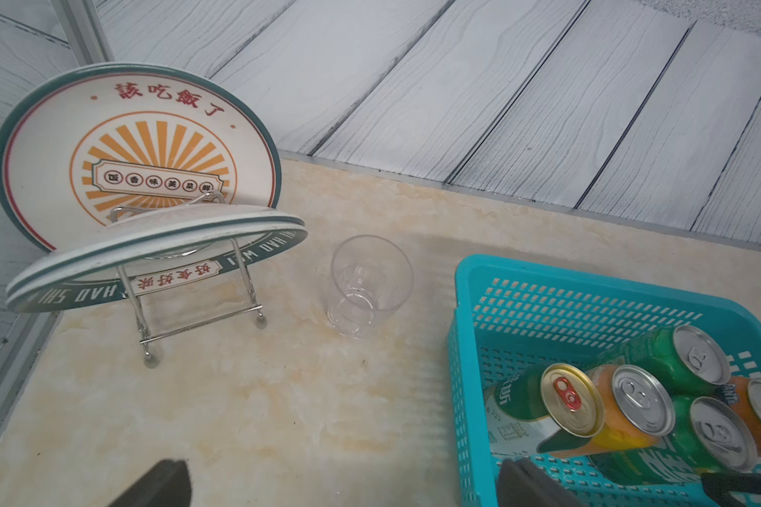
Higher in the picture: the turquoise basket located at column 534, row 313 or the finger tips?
the turquoise basket located at column 534, row 313
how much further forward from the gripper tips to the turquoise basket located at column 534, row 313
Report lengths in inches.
approximately 10.0 in
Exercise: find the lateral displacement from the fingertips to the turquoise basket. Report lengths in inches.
right: 8.8 in
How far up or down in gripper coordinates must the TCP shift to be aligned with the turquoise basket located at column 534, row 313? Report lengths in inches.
down: 4.6 in
